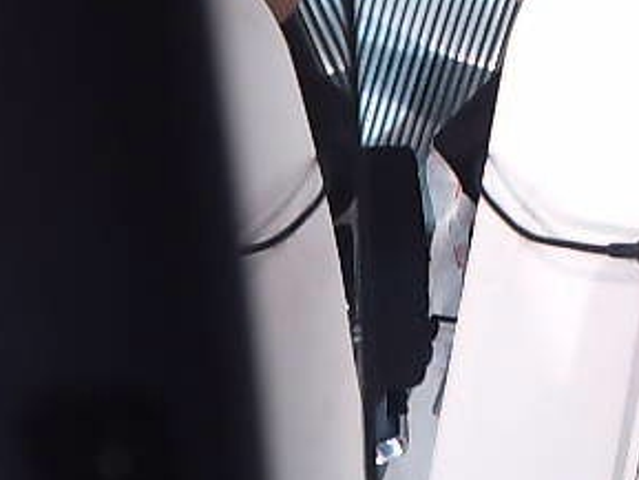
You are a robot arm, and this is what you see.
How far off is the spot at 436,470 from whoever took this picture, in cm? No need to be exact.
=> ~51 cm.
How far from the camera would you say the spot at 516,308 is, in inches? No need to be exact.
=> ~18 in.
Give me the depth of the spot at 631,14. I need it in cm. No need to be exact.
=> ~39 cm.
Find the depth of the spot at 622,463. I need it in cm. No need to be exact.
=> ~31 cm.
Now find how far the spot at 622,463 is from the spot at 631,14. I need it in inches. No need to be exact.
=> ~7 in.
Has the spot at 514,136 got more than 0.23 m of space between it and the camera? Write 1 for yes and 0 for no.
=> 1
